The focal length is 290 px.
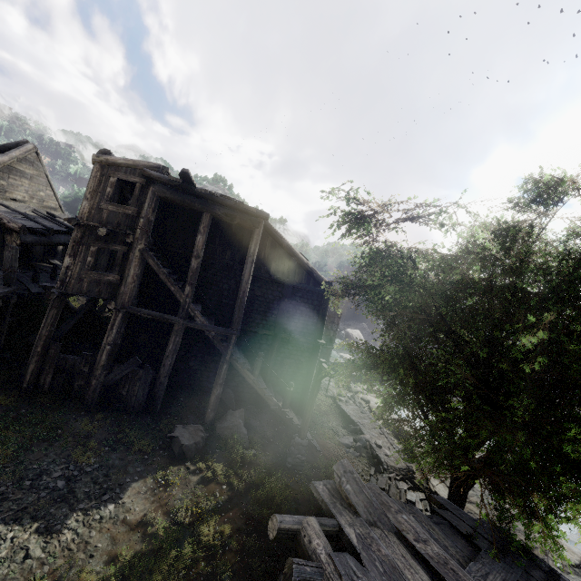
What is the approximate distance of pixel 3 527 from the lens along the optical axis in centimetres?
732

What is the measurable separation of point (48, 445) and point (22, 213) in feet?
34.2

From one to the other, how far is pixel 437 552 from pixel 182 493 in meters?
8.39

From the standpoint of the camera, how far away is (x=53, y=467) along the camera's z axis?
908 centimetres

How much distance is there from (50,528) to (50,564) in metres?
0.89

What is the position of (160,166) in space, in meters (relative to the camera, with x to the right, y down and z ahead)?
(-5.32, -5.06, 11.86)

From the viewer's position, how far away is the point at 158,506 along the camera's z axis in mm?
9102

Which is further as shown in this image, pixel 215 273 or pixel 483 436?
pixel 215 273

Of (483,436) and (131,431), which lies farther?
(131,431)

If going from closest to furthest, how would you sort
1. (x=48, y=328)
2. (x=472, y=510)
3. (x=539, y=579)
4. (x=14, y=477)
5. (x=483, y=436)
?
(x=539, y=579)
(x=483, y=436)
(x=14, y=477)
(x=48, y=328)
(x=472, y=510)

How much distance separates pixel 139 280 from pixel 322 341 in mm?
9748

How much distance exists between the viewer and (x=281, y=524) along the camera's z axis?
4.34 m

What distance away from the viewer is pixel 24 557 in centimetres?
694

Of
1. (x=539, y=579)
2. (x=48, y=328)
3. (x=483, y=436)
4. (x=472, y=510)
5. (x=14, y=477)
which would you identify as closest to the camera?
(x=539, y=579)

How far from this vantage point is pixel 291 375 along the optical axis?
16.5 m

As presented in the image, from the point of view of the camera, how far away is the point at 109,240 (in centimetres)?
1165

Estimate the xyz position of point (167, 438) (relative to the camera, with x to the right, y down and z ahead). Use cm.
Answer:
(-489, 590, 1155)

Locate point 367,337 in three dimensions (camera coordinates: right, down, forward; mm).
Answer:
(16933, 10320, 64125)

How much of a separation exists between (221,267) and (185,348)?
448 cm

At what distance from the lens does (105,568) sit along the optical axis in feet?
23.9

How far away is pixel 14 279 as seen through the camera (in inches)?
466

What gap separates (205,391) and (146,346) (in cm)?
376

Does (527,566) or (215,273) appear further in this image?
(215,273)
